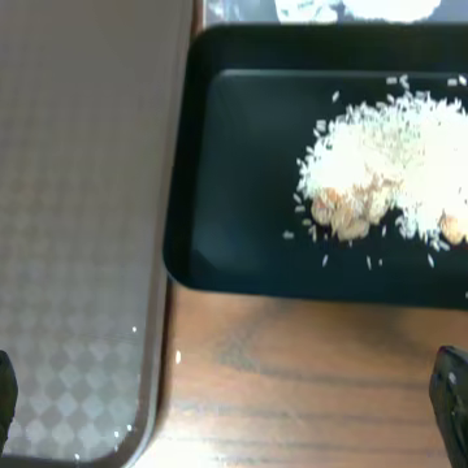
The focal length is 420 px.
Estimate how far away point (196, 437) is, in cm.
25.8
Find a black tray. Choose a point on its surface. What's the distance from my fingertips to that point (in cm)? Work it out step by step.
Where the fingertips would meet: pixel (213, 387), depth ≈ 9.5 cm
Black tray: pixel (268, 72), depth ≈ 31.9 cm
Forward = object depth - fingertip depth = 31.9 - 9.5 = 22.4 cm
Right of the fingertips ≈ 4.1 cm
Down from the fingertips ≈ -15.6 cm
Distance = sqrt(forward^2 + right^2 + down^2) = sqrt(22.4^2 + 4.1^2 + (-15.6)^2) = 27.6 cm
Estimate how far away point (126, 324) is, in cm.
27.8
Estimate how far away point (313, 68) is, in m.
0.314
